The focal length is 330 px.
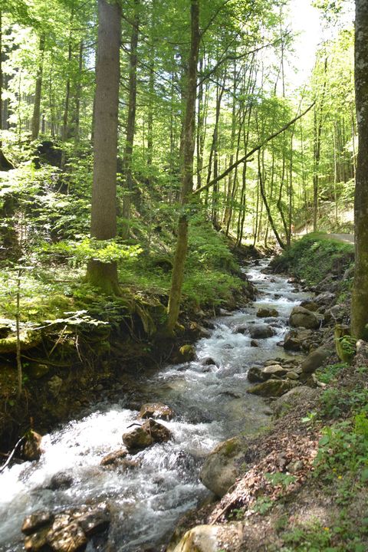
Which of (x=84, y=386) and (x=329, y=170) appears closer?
(x=84, y=386)

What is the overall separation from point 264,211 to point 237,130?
32.2 ft

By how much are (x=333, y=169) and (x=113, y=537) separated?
35.9 meters

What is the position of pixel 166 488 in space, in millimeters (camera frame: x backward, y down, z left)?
(-4297, 2732, 221)

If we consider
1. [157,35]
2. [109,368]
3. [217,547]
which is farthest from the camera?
[157,35]

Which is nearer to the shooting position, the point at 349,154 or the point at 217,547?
the point at 217,547

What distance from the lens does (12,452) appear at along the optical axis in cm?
452

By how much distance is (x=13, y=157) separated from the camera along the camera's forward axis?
11.2 metres

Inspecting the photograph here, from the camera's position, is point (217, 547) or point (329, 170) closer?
point (217, 547)

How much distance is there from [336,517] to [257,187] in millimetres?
25635

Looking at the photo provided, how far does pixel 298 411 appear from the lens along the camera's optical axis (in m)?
4.29

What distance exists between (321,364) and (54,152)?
1658cm

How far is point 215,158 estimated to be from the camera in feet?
72.1

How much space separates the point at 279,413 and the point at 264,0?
8.79 meters

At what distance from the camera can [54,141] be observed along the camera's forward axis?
54.9 feet

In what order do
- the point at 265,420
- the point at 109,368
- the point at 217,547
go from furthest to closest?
the point at 109,368, the point at 265,420, the point at 217,547

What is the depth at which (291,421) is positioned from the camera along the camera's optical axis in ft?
13.4

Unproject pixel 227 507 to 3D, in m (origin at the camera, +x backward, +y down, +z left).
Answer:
(-3.08, 2.12, -0.40)

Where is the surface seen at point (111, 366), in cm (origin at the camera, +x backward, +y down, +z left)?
(-674, 181, 146)

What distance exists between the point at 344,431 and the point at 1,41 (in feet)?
47.6

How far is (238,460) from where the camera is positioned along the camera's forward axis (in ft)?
12.4

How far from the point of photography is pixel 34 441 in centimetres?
480

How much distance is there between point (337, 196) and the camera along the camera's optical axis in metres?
32.7
